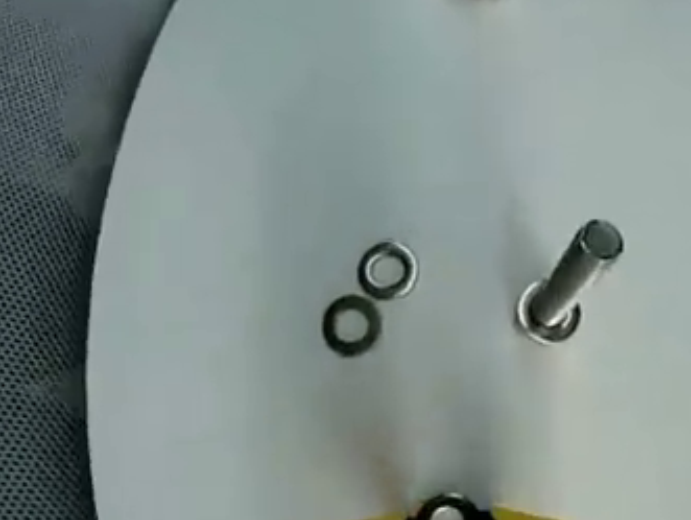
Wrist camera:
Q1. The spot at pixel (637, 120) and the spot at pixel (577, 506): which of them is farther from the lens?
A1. the spot at pixel (637, 120)

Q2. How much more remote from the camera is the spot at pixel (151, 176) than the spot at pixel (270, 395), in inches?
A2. 1.9 inches

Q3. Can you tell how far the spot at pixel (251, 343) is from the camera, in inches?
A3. 5.8 inches

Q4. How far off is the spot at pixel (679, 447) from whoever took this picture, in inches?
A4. 4.0 inches

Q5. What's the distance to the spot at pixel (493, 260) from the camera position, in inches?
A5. 5.4 inches

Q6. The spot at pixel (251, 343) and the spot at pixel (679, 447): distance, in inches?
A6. 5.8 inches

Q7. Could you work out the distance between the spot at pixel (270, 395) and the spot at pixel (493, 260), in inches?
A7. 3.4 inches

